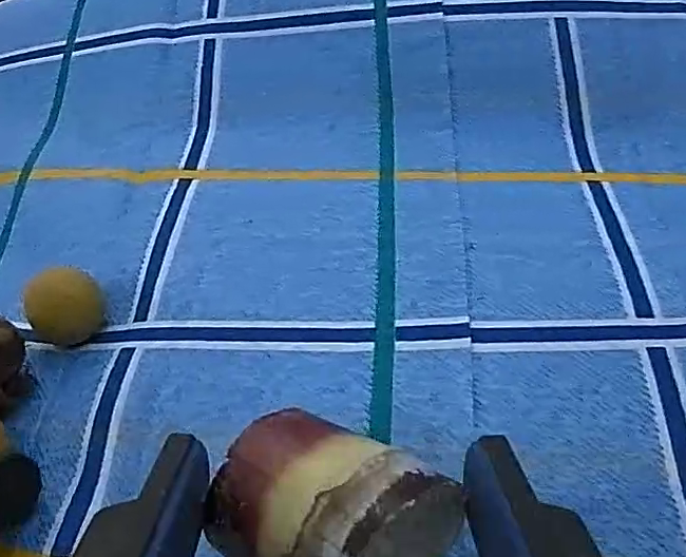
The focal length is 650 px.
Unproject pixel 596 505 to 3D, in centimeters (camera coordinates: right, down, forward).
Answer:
(5.8, 5.2, 13.4)

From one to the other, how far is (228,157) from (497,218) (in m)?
0.109

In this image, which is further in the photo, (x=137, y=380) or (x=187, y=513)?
(x=137, y=380)

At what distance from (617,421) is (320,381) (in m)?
0.078

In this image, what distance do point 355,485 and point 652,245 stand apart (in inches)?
5.50

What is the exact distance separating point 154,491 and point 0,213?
0.659 feet

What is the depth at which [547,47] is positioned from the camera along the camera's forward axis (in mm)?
241

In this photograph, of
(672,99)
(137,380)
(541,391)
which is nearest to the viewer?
(541,391)

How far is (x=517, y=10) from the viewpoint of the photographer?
245mm

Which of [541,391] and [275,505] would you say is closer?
[275,505]

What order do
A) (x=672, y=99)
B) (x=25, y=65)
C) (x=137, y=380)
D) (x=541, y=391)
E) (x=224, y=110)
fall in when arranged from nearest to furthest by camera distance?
(x=541, y=391), (x=137, y=380), (x=672, y=99), (x=224, y=110), (x=25, y=65)

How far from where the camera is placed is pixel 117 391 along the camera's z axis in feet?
0.581

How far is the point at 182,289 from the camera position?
0.205 m

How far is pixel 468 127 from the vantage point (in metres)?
0.246

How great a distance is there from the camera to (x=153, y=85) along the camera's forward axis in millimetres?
275

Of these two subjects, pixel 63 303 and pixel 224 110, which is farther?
pixel 224 110

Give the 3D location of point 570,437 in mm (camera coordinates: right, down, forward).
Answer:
(55, 38, 147)

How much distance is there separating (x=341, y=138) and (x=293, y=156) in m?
0.020

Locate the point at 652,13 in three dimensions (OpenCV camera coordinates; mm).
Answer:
(129, -111, 232)

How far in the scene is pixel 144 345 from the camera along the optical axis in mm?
190

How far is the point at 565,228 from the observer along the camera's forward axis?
8.05 inches

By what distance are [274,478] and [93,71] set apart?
24.4cm

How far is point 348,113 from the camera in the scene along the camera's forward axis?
257 millimetres
